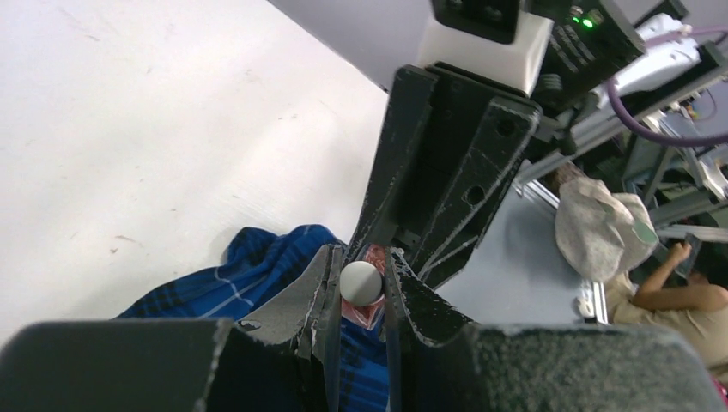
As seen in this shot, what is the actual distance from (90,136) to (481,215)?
0.42 m

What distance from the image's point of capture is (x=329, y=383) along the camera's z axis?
106 mm

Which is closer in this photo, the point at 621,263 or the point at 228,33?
the point at 228,33

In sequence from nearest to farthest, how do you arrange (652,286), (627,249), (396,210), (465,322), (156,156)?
(465,322)
(396,210)
(156,156)
(627,249)
(652,286)

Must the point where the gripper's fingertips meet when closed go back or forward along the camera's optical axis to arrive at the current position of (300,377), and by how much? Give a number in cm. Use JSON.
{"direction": "back", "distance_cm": 7.9}

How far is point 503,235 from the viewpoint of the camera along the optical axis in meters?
0.73

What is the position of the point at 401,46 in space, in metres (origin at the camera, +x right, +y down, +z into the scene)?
(0.062, -0.308, 0.703)

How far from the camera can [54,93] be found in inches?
15.55

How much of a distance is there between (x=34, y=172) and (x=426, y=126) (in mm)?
389

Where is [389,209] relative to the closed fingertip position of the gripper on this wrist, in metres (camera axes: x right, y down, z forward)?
(0.012, -0.018, 0.047)

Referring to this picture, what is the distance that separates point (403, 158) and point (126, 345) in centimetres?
16.0

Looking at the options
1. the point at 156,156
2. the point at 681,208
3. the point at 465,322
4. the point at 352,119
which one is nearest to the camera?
the point at 465,322

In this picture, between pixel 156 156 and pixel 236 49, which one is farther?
pixel 236 49

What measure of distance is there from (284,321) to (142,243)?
0.37m

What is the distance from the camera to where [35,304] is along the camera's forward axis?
0.32 metres

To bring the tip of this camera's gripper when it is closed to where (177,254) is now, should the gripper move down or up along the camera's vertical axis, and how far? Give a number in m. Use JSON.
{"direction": "down", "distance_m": 0.029}

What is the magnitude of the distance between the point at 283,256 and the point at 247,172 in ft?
0.46

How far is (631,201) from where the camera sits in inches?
28.43

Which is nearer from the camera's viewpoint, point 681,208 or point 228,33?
point 228,33

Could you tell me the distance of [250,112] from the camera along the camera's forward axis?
524 mm

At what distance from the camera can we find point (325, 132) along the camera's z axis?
0.59m

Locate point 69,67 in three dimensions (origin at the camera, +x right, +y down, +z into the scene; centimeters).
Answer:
(-33.8, -16.0, 41.5)

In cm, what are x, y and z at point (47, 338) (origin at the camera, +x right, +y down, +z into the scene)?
(-2.9, 1.2, 3.3)

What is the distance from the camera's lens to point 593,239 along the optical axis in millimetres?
759

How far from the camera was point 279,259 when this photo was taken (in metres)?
0.40

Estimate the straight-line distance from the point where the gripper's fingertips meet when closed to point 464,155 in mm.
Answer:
68

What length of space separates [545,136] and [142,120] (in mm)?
441
